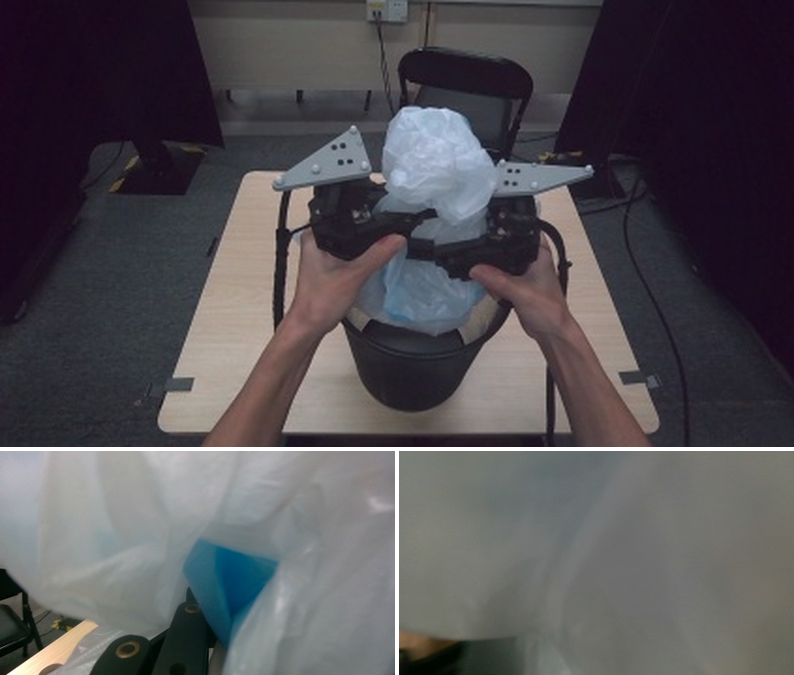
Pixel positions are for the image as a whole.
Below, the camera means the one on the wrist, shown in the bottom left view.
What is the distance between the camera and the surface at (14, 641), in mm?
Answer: The camera is 885 mm from the surface at (14, 641).
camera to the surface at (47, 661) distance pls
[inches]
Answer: It's about 20.1 in away.
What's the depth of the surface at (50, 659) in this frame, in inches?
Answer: About 20.3 in.
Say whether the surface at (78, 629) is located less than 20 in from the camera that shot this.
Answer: No
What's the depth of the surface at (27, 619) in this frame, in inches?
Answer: Its depth is about 38.1 in.
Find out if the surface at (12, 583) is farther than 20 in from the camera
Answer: Yes
